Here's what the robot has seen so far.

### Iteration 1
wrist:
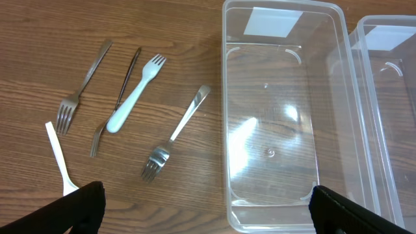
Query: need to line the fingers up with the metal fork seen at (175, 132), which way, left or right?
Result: That's left.

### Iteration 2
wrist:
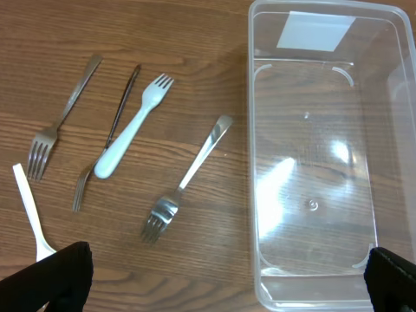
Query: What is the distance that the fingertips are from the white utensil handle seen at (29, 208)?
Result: 33 cm, roughly.
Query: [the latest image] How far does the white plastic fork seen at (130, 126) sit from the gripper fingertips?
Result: About 30 cm from the white plastic fork seen at (130, 126).
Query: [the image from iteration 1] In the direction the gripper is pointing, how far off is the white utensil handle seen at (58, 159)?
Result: 19 cm.

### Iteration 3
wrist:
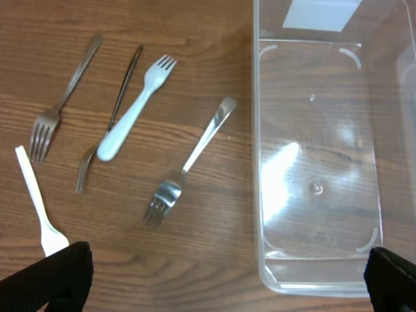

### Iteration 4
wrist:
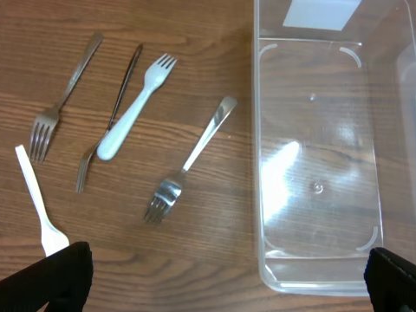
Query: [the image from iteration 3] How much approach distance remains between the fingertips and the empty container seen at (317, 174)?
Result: Around 24 cm forward.
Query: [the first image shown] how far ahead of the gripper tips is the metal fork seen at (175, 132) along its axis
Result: About 23 cm, forward only.
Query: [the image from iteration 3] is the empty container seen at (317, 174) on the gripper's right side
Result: yep
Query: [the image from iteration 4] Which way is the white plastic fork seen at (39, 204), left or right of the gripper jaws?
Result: Left, as far as I can tell.
